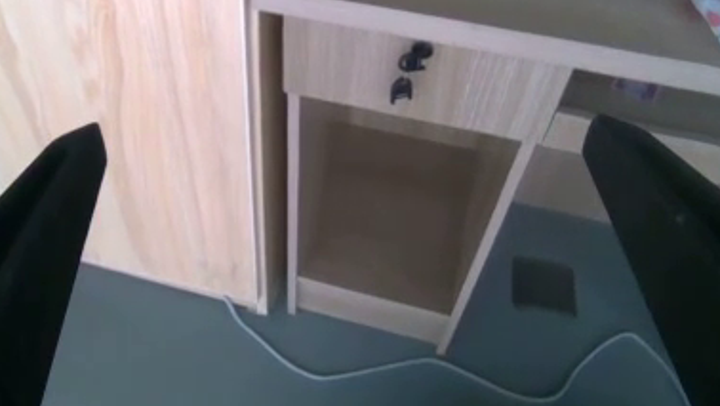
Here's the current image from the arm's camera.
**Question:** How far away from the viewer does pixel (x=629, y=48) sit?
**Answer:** 596 millimeters.

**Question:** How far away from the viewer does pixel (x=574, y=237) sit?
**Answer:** 1293 millimeters.

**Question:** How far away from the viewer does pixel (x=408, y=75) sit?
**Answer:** 664 millimeters.

